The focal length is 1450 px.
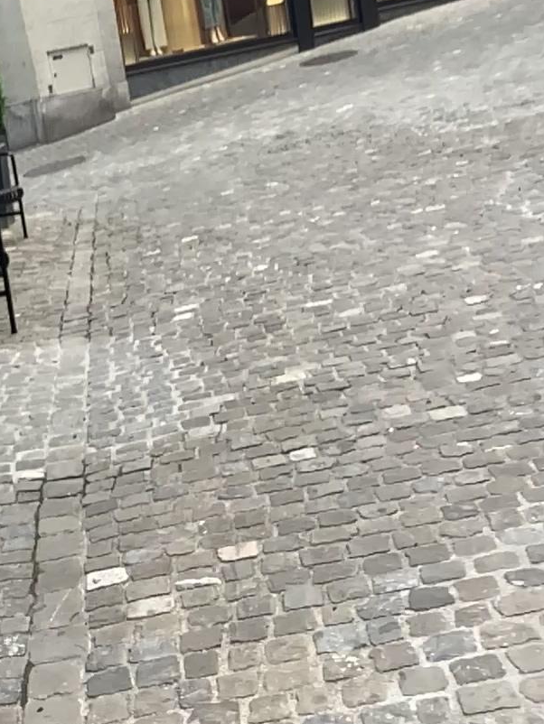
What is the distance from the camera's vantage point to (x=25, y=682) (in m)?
2.99

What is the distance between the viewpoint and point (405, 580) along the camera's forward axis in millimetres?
3149

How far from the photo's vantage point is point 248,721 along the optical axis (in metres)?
2.71

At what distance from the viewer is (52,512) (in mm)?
3919

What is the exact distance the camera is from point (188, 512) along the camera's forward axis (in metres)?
3.76

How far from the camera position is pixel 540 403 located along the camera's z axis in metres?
4.04

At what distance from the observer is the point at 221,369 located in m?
4.93
